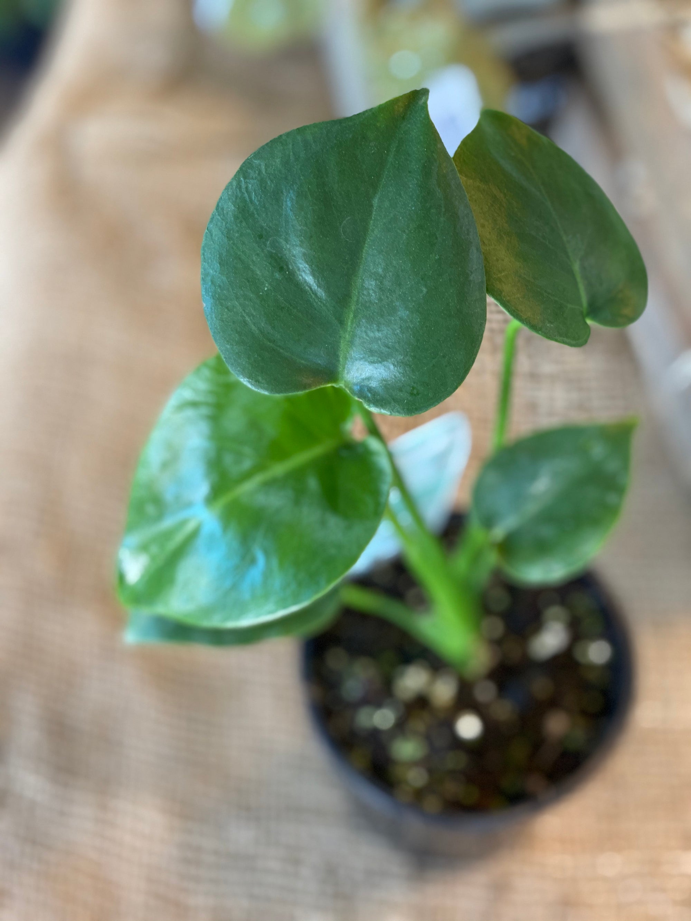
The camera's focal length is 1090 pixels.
Which object lies further away from the lens, the black plastic pot or the green heart-shaped leaf at [348, 261]? My answer is the black plastic pot.
Let me know the depth of the monstera deliciosa plant. The depth is 25.6 cm.
Check whether the distance from the camera to the plant stem at [433, 572] is below 70 cm. Yes.
Which is closest to the camera between the spot at pixel [33, 696] and the spot at pixel [272, 492]? Should be the spot at pixel [272, 492].
What depth would a depth sensor at the camera report for the spot at pixel [200, 483]? That's 30.4 cm.
Estimate the distance from the camera to the spot at pixel [287, 270]. 25.4 cm, roughly.
